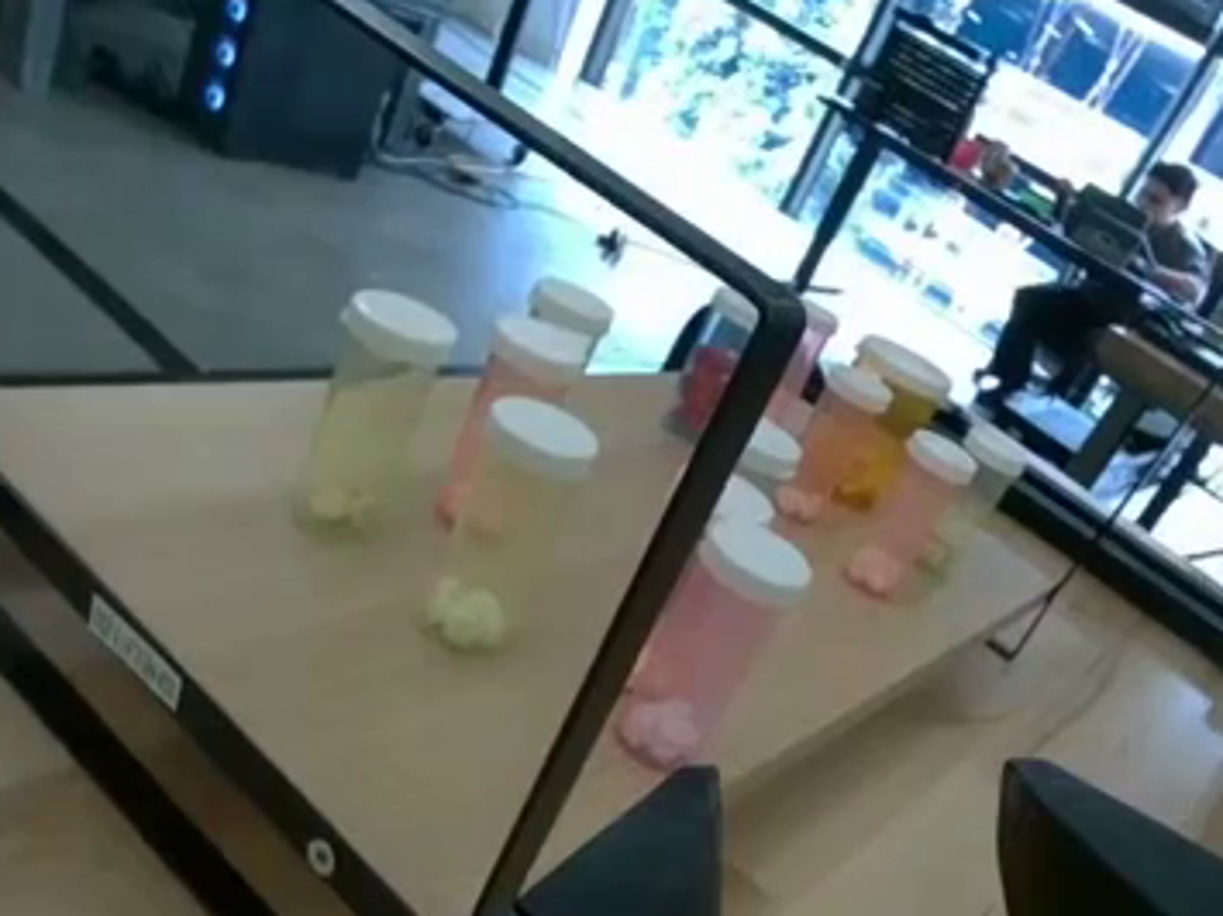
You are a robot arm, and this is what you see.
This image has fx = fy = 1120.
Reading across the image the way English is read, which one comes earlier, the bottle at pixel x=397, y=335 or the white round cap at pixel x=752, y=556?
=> the bottle
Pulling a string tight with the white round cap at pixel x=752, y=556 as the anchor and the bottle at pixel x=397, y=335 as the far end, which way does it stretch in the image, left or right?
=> left
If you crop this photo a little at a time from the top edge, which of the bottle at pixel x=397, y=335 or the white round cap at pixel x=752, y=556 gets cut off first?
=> the bottle
